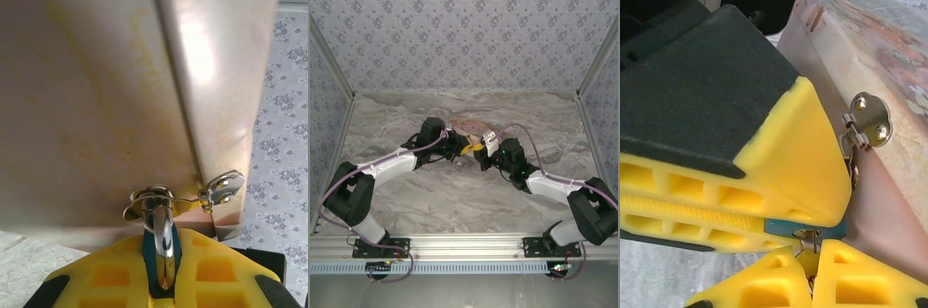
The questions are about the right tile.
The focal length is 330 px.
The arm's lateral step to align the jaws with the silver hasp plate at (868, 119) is 0.7 in right.
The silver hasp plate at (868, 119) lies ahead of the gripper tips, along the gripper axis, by 1.0 in.
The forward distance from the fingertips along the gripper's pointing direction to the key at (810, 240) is 0.2 in.
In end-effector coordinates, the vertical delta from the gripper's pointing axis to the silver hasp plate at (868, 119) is 1.3 in up.
